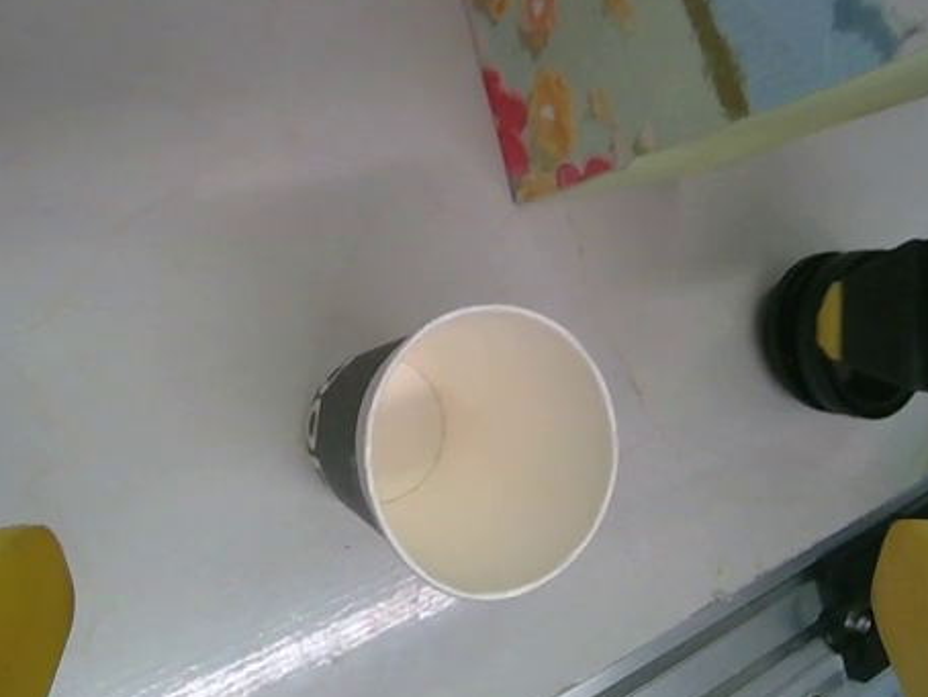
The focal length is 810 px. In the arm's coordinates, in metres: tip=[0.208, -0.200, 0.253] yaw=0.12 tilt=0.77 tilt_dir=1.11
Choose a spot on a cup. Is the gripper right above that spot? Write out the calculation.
Cup: pixel (462, 436)
Where the gripper would land: (172, 456)
Gap right in the image ~ 0.116 m
Gap up in the image ~ 0.005 m
Image right, in the arm's axes = (cos(yaw), sin(yaw)) = (cos(0.12), sin(0.12)) = (0.993, 0.120)
Image up, in the arm's axes = (-sin(yaw), cos(yaw)) = (-0.120, 0.993)
Move = gap right * image right + gap up * image up = 0.116 * (0.993, 0.120) + 0.005 * (-0.120, 0.993) = (0.115, 0.019) m
Goal = tip + move = (0.208, -0.200) + (0.115, 0.019) = (0.323, -0.181) m
Distance to move = sqrt(0.115**2 + 0.019**2) = 0.117 m
Lined up (within 0.02 m)? 0.117 >= 0.02, so no
